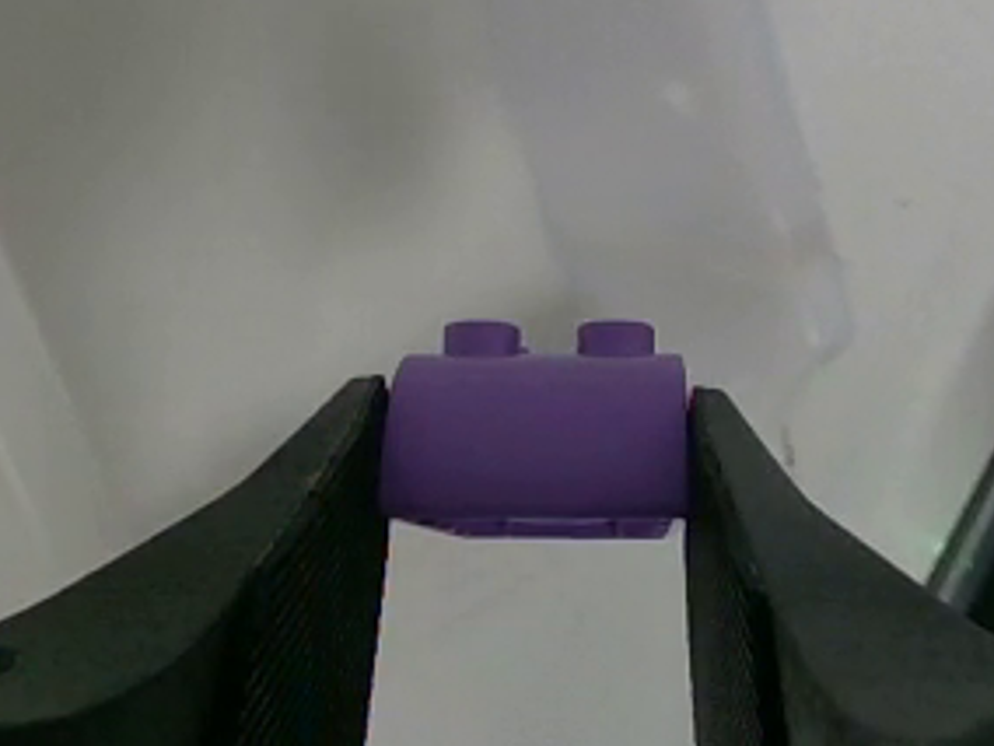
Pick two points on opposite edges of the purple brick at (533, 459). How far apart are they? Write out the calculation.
Physical span ≈ 1.8 cm
Opposite edges: (533, 355), (533, 537)
Apparent span = 537 − 355 = 182 px
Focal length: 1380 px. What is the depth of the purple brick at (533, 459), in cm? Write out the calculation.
Distance from the camera = focal length × physical span ÷ apparent span = 1380 × 1.8 ÷ 182 = 13.6 cm
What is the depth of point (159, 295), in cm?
23.7
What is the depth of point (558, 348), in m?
0.274
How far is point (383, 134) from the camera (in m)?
0.254
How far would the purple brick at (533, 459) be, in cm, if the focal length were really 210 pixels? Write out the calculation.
Distance from the camera = focal length × physical span ÷ apparent span = 210 × 1.8 ÷ 182 = 2.1 cm
